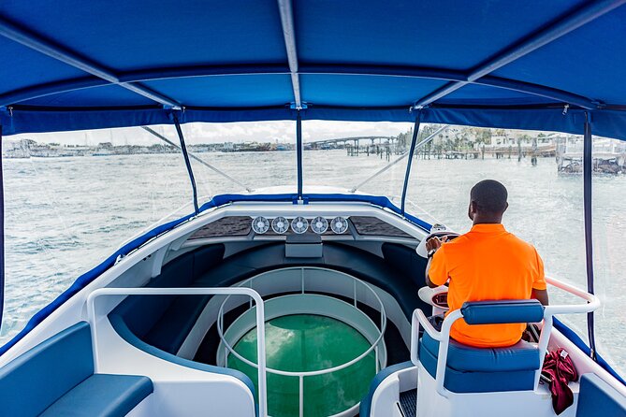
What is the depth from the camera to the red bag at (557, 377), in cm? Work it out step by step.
Opposite edges: (551, 350), (570, 406)
Real size across the line of sight ≈ 27.9 cm
Size in pixels = √((570 - 551)² + (406 - 350)²) = 59 px
Focal length ≈ 350 px
Depth = focal length · real size / size in pixels = 350 · 27.9 / 59 = 165.5 cm
